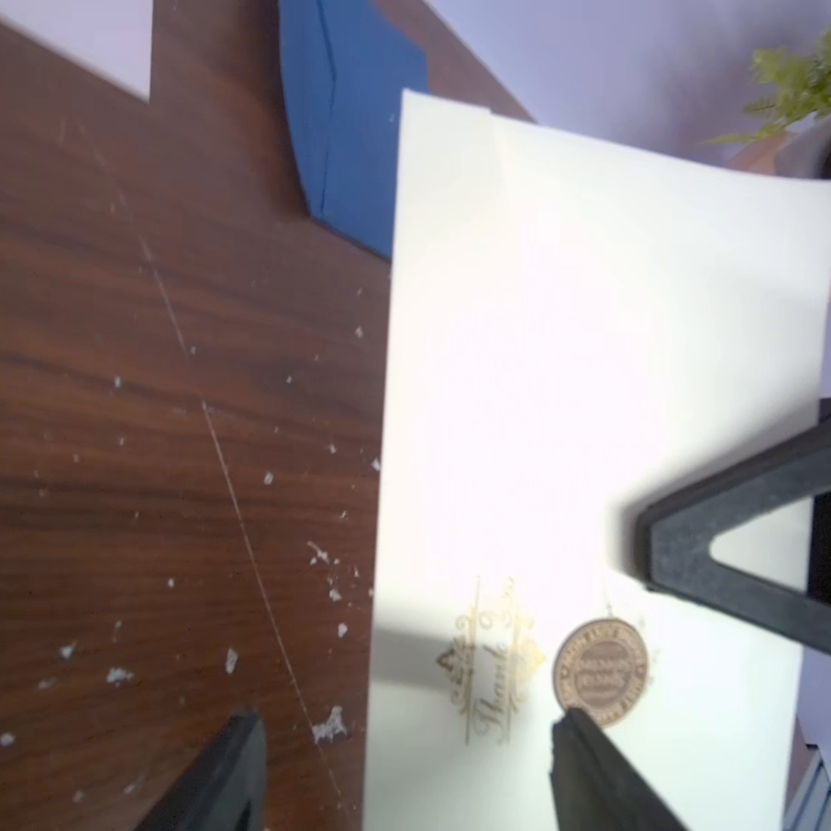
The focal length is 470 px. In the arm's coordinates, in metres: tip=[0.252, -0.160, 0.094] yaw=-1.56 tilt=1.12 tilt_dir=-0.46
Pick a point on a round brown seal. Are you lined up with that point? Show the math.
Round brown seal: at (600, 664)
Going straight down, the gripper lands at: (405, 716)
Error right in the image: about 0.028 m
Error up in the image: about 0.009 m
Image right, in the arm's axes = (cos(yaw), sin(yaw)) = (cos(-1.56), sin(-1.56)) = (0.011, -1.000)
Image up, in the arm's axes = (-sin(yaw), cos(yaw)) = (1.000, 0.011)
Move = error right * image right + error up * image up = 0.028 * (0.011, -1.000) + 0.009 * (1.000, 0.011) = (0.009, -0.028) m
Goal = tip + move = (0.252, -0.160) + (0.009, -0.028) = (0.261, -0.188) m
Length of the move = sqrt(0.009^2 + (-0.028)^2) = 0.029 m
Lined up (within 0.02 m)? 0.029 >= 0.02, so no
